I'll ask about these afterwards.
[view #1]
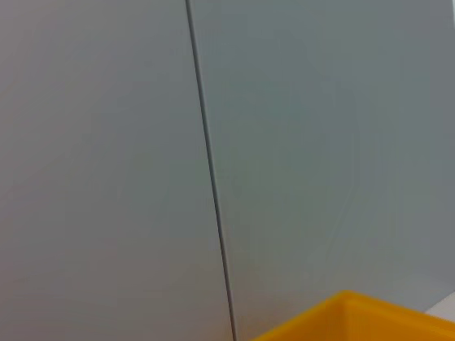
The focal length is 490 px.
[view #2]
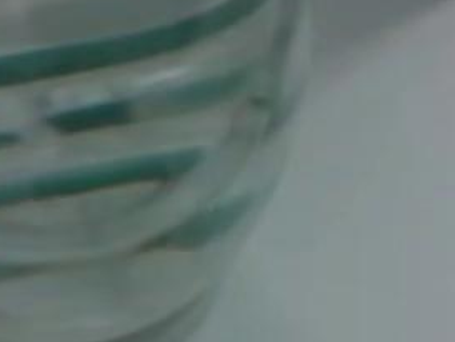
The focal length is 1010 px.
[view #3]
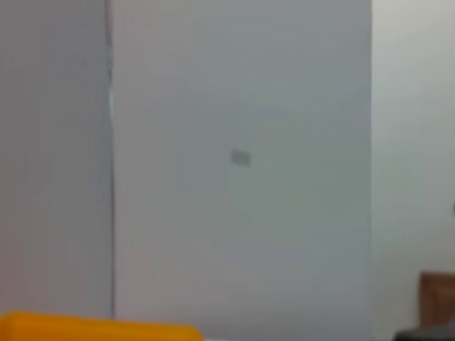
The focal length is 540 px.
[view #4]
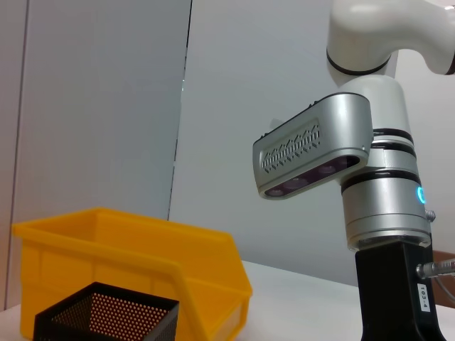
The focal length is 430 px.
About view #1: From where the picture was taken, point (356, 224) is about 52.8 centimetres away.
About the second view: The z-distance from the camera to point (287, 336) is 20.6 centimetres.
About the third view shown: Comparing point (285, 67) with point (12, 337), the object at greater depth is point (285, 67).
